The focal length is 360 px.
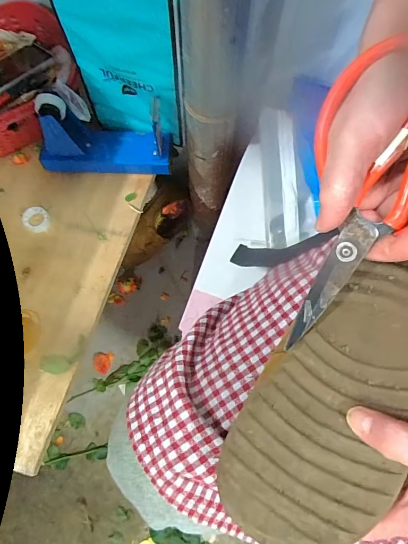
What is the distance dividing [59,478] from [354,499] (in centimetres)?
72.2

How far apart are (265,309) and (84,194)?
383 mm

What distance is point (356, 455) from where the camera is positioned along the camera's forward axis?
208 millimetres

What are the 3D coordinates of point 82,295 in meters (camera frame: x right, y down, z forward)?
(-0.178, 0.034, 0.532)

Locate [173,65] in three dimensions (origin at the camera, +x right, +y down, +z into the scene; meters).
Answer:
(-0.038, -0.259, 0.455)

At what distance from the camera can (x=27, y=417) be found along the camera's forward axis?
48.3 cm

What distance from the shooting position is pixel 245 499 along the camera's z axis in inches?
8.71

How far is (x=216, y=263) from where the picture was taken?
0.504 meters

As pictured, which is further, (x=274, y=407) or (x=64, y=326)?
(x=64, y=326)

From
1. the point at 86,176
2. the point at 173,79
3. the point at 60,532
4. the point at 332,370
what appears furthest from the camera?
the point at 60,532

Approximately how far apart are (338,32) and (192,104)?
20.0 centimetres

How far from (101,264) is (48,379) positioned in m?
0.176

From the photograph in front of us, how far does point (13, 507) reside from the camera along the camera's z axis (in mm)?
723

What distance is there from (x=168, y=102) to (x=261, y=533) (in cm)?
50.2

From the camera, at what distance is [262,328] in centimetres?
32.1

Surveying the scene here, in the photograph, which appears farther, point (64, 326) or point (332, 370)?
point (64, 326)

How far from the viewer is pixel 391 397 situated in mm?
214

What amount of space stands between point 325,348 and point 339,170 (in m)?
0.112

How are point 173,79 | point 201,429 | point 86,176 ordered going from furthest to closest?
point 86,176, point 173,79, point 201,429

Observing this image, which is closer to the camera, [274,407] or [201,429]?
[274,407]

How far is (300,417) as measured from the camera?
22.3 centimetres

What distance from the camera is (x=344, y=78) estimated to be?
199 mm

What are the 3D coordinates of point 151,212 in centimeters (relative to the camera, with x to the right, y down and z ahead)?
(-11.0, -12.4, 75.6)
